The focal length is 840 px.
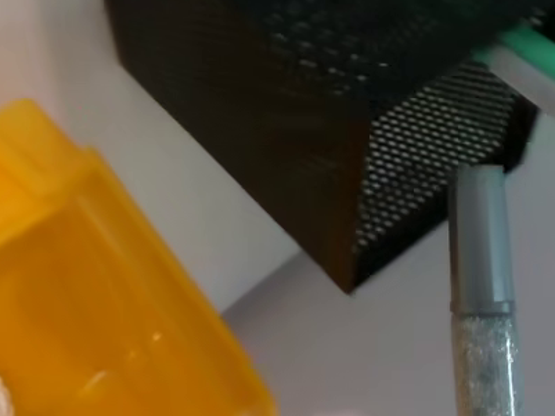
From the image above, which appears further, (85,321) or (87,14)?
(85,321)

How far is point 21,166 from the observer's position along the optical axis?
0.633 feet

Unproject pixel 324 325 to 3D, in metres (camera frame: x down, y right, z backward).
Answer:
(0.063, 0.025, -0.454)

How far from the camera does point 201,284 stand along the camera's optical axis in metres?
0.414

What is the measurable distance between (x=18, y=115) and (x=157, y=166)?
0.381 ft

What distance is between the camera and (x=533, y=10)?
184 mm

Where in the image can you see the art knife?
(486,332)

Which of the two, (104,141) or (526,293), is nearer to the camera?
(104,141)

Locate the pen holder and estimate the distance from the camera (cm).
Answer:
(295, 39), 18.0 cm

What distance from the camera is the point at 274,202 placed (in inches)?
8.84

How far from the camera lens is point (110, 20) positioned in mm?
255

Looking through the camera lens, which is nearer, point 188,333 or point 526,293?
point 188,333

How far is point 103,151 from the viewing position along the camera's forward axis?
29.5 cm

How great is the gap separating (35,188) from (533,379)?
1.030 feet

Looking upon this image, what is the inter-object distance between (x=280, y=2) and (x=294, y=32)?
0.010 metres

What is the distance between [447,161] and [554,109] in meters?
0.045

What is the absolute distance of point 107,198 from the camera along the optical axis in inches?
7.70

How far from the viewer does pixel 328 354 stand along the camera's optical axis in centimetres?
44.6

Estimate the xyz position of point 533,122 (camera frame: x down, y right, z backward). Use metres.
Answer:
(-0.024, 0.071, -0.233)
